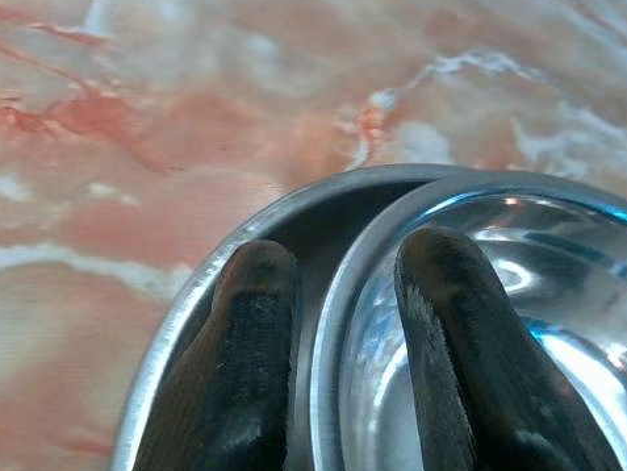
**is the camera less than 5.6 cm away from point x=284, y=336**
no

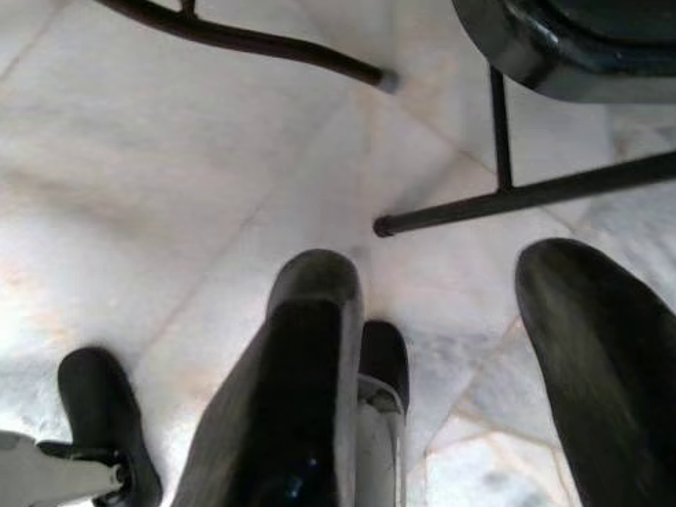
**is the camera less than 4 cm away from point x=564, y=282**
no

